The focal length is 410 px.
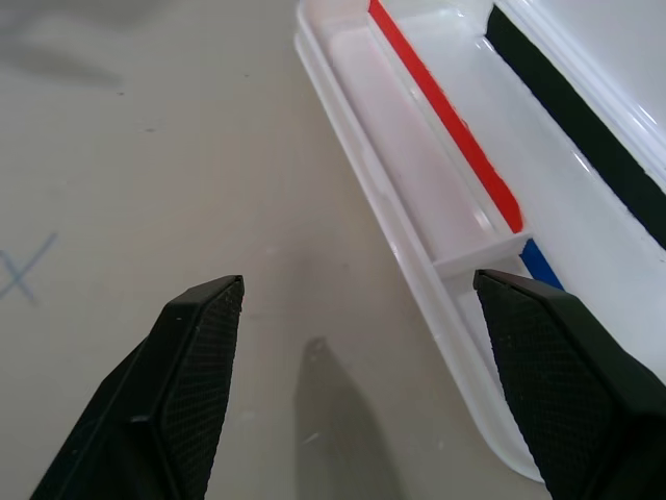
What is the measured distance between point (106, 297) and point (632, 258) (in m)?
0.18

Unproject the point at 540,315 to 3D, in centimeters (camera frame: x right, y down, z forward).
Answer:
(3.8, 1.2, 7.3)

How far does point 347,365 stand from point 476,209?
7.5cm

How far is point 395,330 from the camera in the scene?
0.13 meters

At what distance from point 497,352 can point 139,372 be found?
7.2 cm

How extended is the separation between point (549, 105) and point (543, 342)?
0.14 metres

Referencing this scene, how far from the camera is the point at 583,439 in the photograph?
0.206 ft

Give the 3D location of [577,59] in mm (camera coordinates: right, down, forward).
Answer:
(107, -81, 173)

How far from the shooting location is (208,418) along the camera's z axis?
0.07 meters

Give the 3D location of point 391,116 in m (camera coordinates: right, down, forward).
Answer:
(0.028, -0.057, 0.175)

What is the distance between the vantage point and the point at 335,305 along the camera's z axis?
0.13 m

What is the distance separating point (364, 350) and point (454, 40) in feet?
0.51

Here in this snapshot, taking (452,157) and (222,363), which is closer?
(222,363)

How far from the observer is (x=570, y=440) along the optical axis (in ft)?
0.21

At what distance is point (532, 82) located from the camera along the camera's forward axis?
0.18m

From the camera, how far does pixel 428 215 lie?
0.500 ft

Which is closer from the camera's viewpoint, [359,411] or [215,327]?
[215,327]

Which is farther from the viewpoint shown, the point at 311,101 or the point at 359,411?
the point at 311,101

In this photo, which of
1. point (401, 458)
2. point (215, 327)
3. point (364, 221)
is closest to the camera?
point (215, 327)

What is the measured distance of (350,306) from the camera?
0.438 feet

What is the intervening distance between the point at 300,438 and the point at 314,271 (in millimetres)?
52

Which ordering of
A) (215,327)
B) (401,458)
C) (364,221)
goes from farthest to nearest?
(364,221) → (401,458) → (215,327)

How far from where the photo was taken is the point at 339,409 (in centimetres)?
12.0
